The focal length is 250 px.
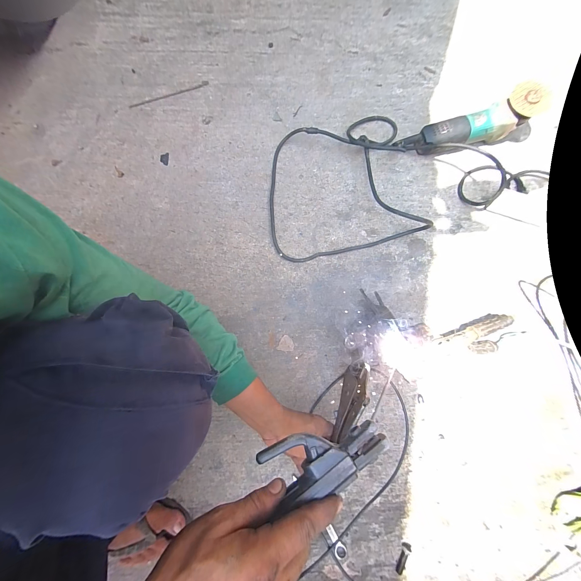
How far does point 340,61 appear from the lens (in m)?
0.688

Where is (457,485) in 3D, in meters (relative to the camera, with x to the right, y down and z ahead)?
(0.330, 0.386, 0.488)

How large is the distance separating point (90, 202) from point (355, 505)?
34.90 inches

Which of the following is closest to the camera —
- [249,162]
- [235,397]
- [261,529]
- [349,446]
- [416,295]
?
[261,529]

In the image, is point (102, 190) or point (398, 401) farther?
point (102, 190)

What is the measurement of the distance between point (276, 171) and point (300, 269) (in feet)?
0.844

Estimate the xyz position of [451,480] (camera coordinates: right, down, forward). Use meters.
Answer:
(0.320, 0.377, 0.489)

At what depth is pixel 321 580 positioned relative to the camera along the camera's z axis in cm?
45.8

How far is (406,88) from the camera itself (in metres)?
0.678

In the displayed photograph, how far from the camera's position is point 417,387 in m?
0.510

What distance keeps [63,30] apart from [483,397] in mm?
1419

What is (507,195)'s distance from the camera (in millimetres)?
582

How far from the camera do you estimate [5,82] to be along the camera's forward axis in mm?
692

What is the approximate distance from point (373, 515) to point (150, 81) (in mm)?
1145

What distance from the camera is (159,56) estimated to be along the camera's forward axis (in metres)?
0.677

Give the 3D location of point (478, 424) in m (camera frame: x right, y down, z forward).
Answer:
(0.389, 0.278, 0.509)

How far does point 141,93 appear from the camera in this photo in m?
0.653

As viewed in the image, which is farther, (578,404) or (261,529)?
(578,404)

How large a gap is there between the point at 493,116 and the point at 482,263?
353mm

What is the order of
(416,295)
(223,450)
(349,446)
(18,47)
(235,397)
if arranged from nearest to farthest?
(349,446) → (235,397) → (223,450) → (416,295) → (18,47)

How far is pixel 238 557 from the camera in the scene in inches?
6.56

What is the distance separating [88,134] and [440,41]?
1.024 metres

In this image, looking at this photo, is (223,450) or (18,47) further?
(18,47)
